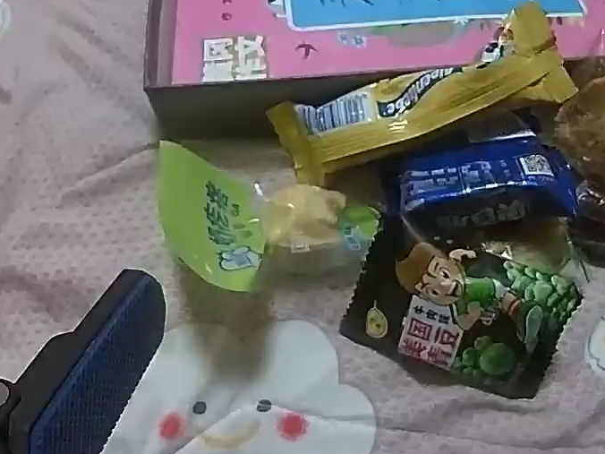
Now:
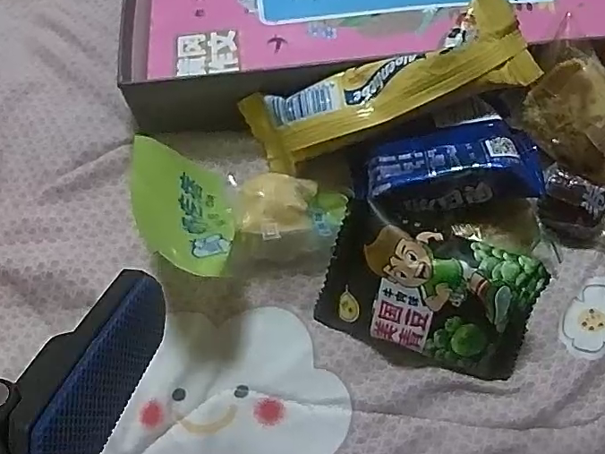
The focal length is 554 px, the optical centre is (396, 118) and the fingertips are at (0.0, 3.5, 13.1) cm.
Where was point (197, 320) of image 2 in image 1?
[220, 331]
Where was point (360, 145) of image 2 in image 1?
[392, 158]
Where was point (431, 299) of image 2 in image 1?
[462, 317]
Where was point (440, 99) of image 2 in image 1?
[476, 115]
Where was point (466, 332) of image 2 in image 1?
[495, 351]
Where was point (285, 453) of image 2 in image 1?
out of view
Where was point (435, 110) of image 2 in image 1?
[469, 125]
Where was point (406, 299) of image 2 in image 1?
[436, 317]
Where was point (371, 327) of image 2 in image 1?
[399, 344]
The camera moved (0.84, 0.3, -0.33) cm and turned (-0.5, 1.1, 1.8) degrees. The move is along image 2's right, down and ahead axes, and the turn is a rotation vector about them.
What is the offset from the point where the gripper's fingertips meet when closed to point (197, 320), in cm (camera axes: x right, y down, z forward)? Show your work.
Same point in image 1: (220, 331)
Lens distortion: too large to triangulate
Estimated depth ≈ 18.1 cm
Right of the camera ≈ -7.2 cm
Down from the camera ≈ 7.2 cm
From the fingertips = (right, down, depth) − fingertips = (-7.2, 7.2, 18.1) − (0.0, 3.5, 13.1) = (-7.2, 3.7, 5.0) cm
Is that point where the fingertips would close? no
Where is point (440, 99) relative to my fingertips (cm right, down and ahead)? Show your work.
Same point in image 1: (476, 115)
Lens distortion: small
With the camera's turn undone = (476, 115) rotated by (0.5, -1.1, -1.8) degrees = (465, 108)
Disparity in x = 465 − 440 = 25 px
Pixels from centre = 465 − 396 = 69 px
Depth = (focal length × move right − pixels from centre × move ahead) ÷ disparity = (554 × 0.84 − 69 × (-0.33)) ÷ 25 = (465.36 − (-22.77)) ÷ 25 = 488.13 ÷ 25 = 19.5 cm
Right of the camera = (x − centre x) × depth ÷ focal length = (440 − 396) × 19.5 ÷ 554 = 1.5 cm
Down from the camera = (y − centre y) × depth ÷ focal length = (99 − 118) × 19.5 ÷ 554 = -0.7 cm
From the fingertips = (right, down, depth) − fingertips = (1.5, -0.7, 19.5) − (0.0, 3.5, 13.1) = (1.5, -4.2, 6.4) cm
Is that point where the fingertips would close? no
